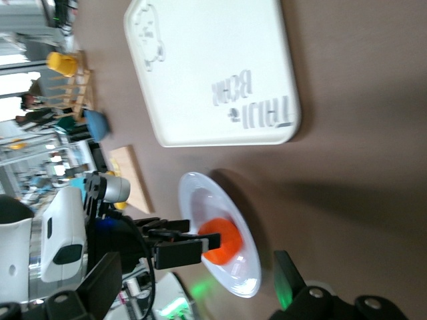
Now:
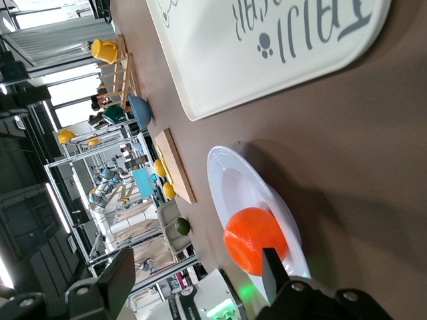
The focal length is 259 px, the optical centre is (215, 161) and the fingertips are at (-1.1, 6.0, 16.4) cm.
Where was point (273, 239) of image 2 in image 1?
[233, 241]
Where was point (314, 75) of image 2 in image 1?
[264, 143]
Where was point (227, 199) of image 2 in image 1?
[194, 210]
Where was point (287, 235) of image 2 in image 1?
[245, 238]
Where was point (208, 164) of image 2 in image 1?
[180, 184]
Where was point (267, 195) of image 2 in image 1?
[233, 209]
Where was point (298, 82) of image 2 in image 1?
[254, 143]
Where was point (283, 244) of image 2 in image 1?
[241, 244]
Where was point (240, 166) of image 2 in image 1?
[212, 188]
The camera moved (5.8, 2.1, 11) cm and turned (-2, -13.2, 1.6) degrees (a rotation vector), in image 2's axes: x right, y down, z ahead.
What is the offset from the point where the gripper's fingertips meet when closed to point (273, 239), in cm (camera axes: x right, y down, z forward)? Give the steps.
Match in image 1: (233, 241)
Lens distortion: small
With the camera's turn undone = (233, 241) rotated by (2, 13.2, -1.6) degrees = (297, 233)
Disparity in x = 297 - 273 = 24 px
Pixels from centre = 297 - 215 = 82 px
Depth = (focal length * move right - pixels from centre * move ahead) / disparity = (259 * 5.8 - 82 * 11) / 24 = (1502.2 - 902) / 24 = 600.2 / 24 = 25.0 cm
Right of the camera ≈ 5.7 cm
Down from the camera ≈ 7.6 cm
Offset = (right, down, depth) - fingertips = (5.7, 7.6, 25.0) - (-1.1, 6.0, 16.4) = (6.8, 1.6, 8.6) cm
Between the fingers? no
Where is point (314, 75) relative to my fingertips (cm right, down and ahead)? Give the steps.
Match in image 1: (264, 143)
Lens distortion: small
With the camera's turn undone = (264, 143) rotated by (2, 13.2, -1.6) degrees = (329, 130)
Disparity in y = 130 - 75 = 55 px
Pixels from centre = 130 - 161 = -31 px
Depth = (focal length * move down - pixels from centre * move ahead) / disparity = (259 * 2.1 - (-31) * 11) / 55 = (543.9 - (-341)) / 55 = 884.9 / 55 = 16.1 cm
Right of the camera = (x - centre x) * depth / focal length = (314 - 215) * 16.1 / 259 = 6.2 cm
Down from the camera = (y - centre y) * depth / focal length = (75 - 161) * 16.1 / 259 = -5.3 cm
Offset = (right, down, depth) - fingertips = (6.2, -5.3, 16.1) - (-1.1, 6.0, 16.4) = (7.3, -11.3, -0.3) cm
Between the fingers? no
